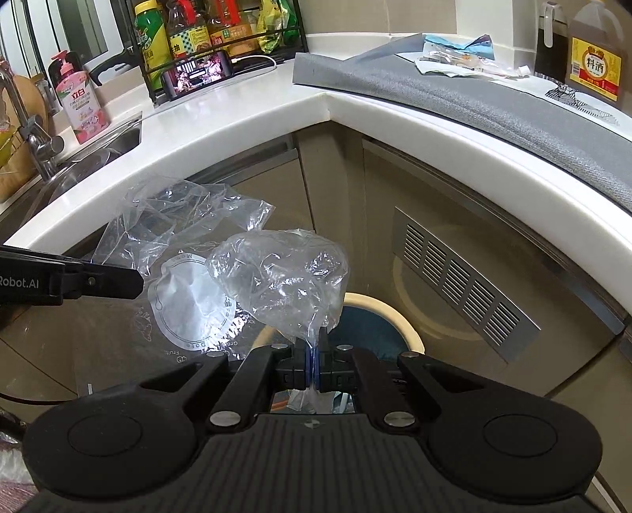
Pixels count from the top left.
<question>which is deeper the surface at 285,354 or the surface at 442,427</question>
<answer>the surface at 285,354</answer>
<question>which is deeper the surface at 300,42 or the surface at 262,108</question>
<answer>the surface at 300,42</answer>
<question>which is deeper the surface at 128,174 or the surface at 379,437</question>
<answer>the surface at 128,174</answer>
<question>Need depth of the surface at 462,168 from the camera. In meters, please.</question>
<answer>approximately 0.21 metres</answer>
